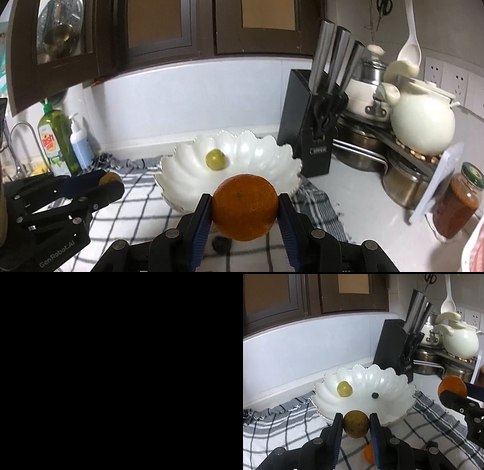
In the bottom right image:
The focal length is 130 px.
Is it the greenish-brown fruit located at (356, 424) or the green fruit located at (344, 388) that's closer to the camera?
the greenish-brown fruit
What's the depth of the white bowl located at (391, 385) in this frame in cm?
42.0 centimeters
I'd like the distance from the camera to point (312, 401). Use cm.
29.8 centimeters
I'm trying to figure out if point (327, 299) or point (362, 415) is closer to the camera. Which?
point (362, 415)
Which is at a greater distance from the camera, point (342, 422) or point (316, 325)?
point (316, 325)
